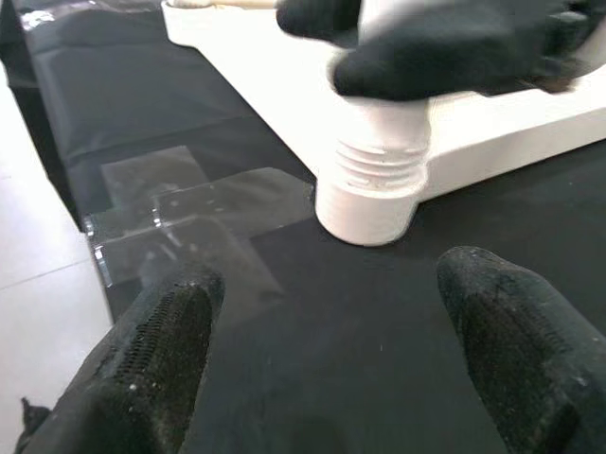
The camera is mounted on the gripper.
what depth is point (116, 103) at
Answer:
Depth: 31 cm.
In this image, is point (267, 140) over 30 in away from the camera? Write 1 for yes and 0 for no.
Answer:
0
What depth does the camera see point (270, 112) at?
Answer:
It's 28 cm away.
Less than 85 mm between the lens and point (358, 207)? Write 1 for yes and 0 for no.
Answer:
0
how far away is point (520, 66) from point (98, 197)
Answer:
Approximately 22 cm.
